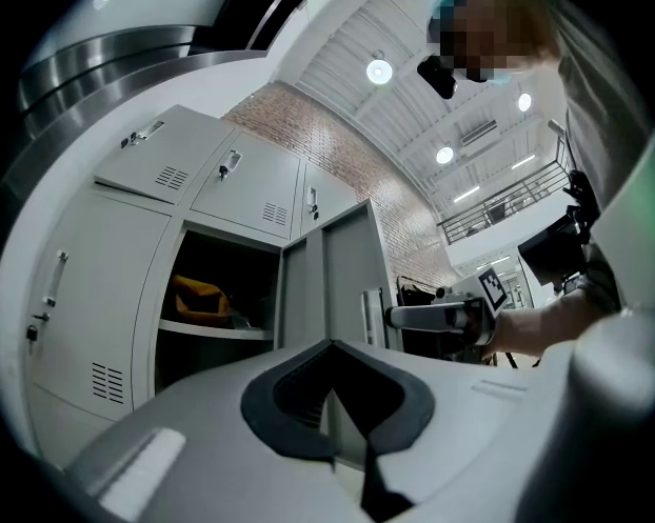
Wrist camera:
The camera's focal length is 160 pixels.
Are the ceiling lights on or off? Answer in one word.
On
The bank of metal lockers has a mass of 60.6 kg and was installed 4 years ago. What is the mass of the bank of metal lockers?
The bank of metal lockers has a mass of 60.6 kg.
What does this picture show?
A wide-angle view from a gripper shows a bank of light grey metal lockers, one of them open with a yellow-orange item inside, while a person stands at the right in a room with a brick wall.
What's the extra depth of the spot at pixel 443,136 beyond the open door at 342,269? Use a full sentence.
The difference in camera distance, the spot at pixel 443,136 minus the open door at 342,269, is 2922mm.
